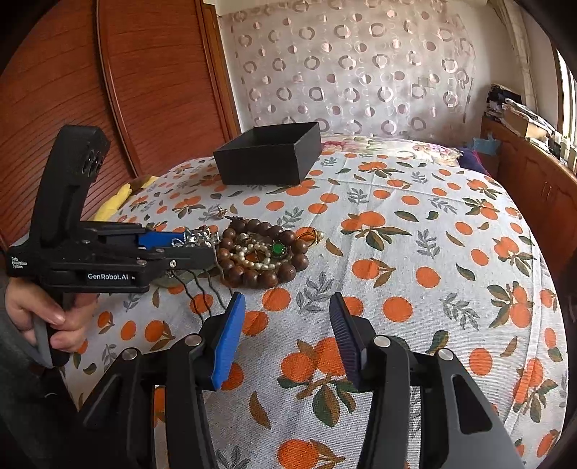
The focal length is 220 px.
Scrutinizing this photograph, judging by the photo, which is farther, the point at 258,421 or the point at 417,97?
the point at 417,97

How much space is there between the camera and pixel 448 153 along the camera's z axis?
948 millimetres

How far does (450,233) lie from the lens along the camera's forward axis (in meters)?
0.174

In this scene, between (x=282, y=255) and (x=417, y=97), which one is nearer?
(x=282, y=255)

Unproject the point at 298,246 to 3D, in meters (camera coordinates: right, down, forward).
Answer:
(0.009, 0.003, 0.179)

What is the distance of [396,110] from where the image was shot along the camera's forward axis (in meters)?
1.551

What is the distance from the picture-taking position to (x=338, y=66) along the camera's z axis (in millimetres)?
1467

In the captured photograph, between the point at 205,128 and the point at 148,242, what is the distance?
1.224 meters

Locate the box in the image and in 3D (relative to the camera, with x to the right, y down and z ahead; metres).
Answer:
[270,155], at (-0.021, -0.109, 0.262)

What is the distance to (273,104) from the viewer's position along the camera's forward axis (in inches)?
76.07

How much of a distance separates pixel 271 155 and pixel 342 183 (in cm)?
9.6

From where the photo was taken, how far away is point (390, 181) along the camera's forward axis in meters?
0.258

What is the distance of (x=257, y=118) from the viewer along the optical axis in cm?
208.4

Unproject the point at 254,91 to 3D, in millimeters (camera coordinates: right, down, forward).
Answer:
(-339, -1557, 1882)

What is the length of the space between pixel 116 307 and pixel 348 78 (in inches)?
84.88

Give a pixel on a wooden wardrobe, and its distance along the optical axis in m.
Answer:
(126, 90), 0.591 m

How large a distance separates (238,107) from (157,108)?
59.64 inches

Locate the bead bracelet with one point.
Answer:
(263, 253)

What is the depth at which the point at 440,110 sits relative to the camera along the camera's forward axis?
1342mm

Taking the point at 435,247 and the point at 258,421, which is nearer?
the point at 258,421

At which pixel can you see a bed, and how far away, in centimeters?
[433,253], 16.2 centimeters
